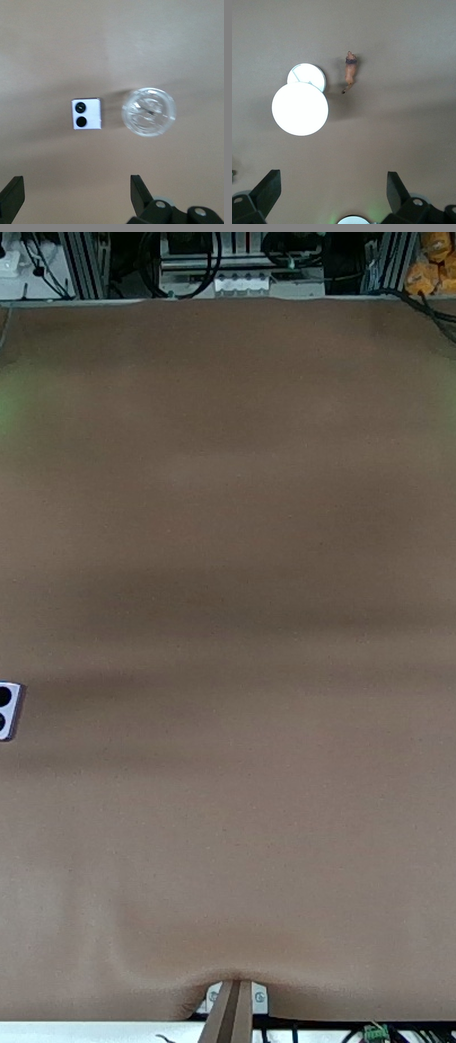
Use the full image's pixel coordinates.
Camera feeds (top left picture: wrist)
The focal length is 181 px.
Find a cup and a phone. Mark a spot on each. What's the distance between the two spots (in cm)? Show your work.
Cup: pixel (149, 112), depth ≈ 34.8 cm
Phone: pixel (87, 114), depth ≈ 49.4 cm
Offset in the image plane ≈ 12.2 cm
Depth offset = 49.4 − 34.8 = 14.6 cm
Straight-line distance = √(offset in the image plane² + depth offset²) = √(12.2² + 14.6²) = 19.0 cm
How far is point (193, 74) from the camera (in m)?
0.455
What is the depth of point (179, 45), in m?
0.443
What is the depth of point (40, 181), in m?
0.566
